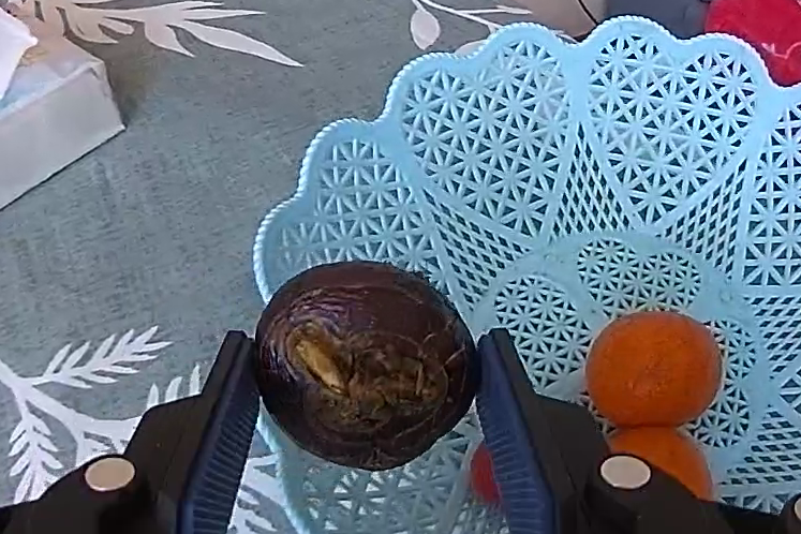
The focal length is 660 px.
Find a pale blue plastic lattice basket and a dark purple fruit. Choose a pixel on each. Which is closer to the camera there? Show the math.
Pale blue plastic lattice basket: pixel (642, 169), depth ~ 23.2 cm
Dark purple fruit: pixel (367, 381), depth ~ 10.5 cm
Comparison: 10.5 < 23.2
Closer to the camera: dark purple fruit
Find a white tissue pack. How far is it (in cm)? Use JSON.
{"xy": [0, 137], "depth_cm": 25.5}
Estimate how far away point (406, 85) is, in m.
0.22
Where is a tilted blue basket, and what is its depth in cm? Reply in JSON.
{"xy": [782, 158], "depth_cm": 20.3}
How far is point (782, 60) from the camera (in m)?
1.09
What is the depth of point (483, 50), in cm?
22.7
